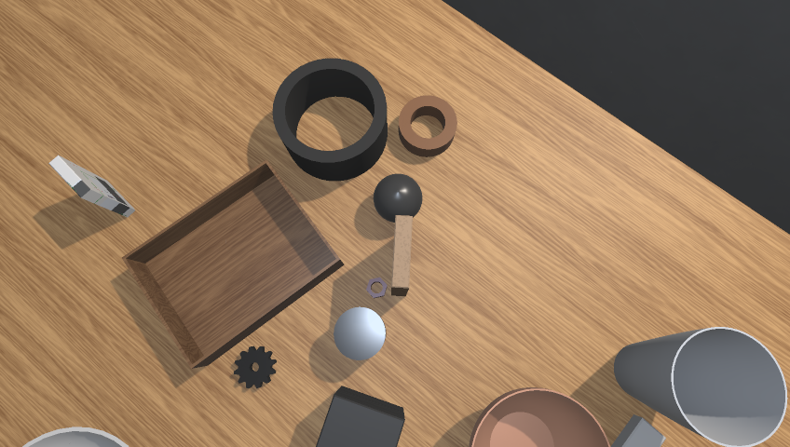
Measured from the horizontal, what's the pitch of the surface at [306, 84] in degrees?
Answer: 90
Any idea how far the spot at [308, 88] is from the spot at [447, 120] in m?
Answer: 0.129
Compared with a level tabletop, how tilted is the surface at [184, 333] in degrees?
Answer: 89
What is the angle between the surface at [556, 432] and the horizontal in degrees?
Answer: 43
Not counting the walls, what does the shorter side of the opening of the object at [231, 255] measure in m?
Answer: 0.104
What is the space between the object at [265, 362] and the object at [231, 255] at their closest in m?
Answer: 0.009
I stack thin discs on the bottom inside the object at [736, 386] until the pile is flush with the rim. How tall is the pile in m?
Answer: 0.099
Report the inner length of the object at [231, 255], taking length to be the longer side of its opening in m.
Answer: 0.137
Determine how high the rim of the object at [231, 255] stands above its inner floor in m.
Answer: 0.030
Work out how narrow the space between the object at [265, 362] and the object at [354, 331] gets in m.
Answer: 0.056
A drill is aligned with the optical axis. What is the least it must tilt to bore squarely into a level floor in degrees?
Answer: 13
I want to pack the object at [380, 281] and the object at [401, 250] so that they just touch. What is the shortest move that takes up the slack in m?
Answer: 0.004
